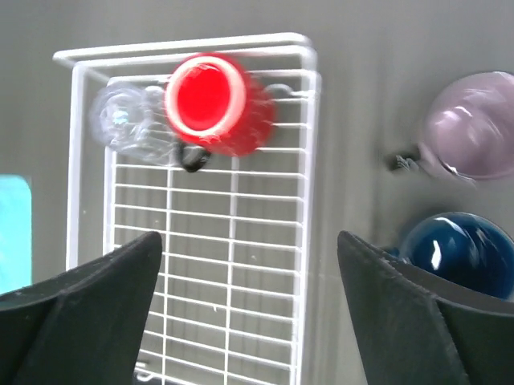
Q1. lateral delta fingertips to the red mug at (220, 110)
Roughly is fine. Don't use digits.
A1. left by three centimetres

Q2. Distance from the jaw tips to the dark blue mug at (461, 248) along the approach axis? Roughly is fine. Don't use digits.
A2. five centimetres

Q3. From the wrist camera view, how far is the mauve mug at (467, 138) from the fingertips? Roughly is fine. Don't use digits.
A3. twenty-three centimetres

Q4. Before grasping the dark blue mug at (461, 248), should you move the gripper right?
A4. yep

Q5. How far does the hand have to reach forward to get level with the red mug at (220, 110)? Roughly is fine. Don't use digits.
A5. fifteen centimetres

